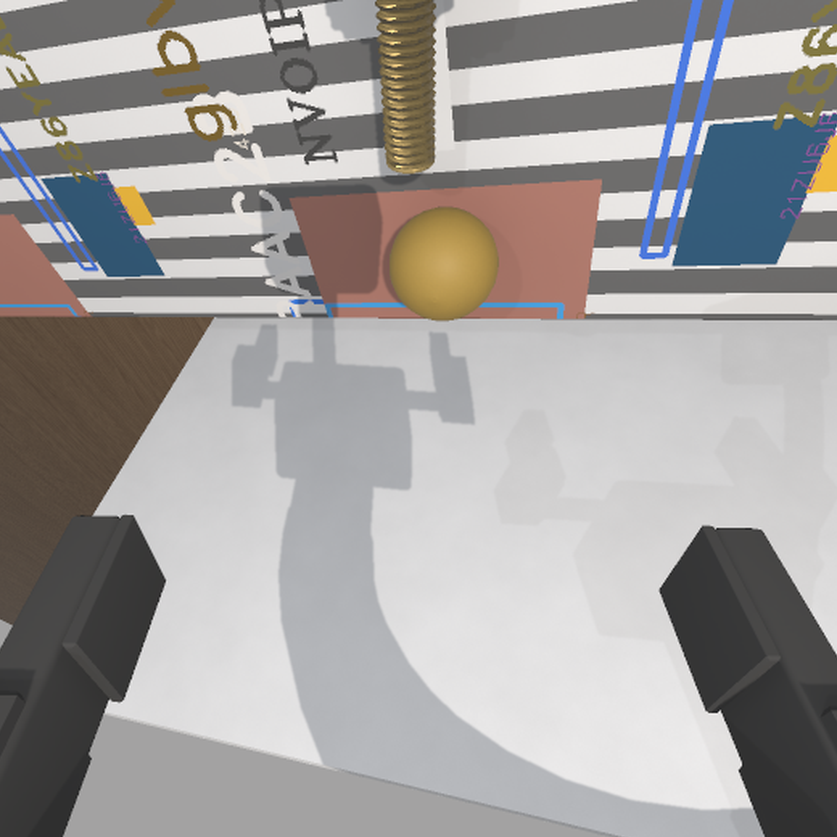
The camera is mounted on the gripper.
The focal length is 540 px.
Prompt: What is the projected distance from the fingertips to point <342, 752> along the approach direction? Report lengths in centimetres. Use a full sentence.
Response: Counting only the direction the gripper points, point <342, 752> is ahead of the jaw tips by 3.7 cm.

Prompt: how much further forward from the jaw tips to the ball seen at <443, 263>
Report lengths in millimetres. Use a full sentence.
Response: The forward distance from the fingertips along the tool axis to the ball seen at <443, 263> is 105 mm.

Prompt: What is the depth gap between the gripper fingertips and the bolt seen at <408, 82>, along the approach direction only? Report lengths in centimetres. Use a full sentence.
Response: The gripper's remaining advance to be level with the bolt seen at <408, 82> is 11.0 cm.

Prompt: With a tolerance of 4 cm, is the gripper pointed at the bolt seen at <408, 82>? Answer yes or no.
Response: no

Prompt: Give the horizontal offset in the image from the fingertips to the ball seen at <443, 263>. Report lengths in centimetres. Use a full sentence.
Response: Lining my fingers up with the ball seen at <443, 263> takes a sideways move of 1.1 cm to the right.

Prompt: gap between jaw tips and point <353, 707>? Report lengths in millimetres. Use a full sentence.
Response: The gap between the jaw tips and point <353, 707> is about 262 mm.

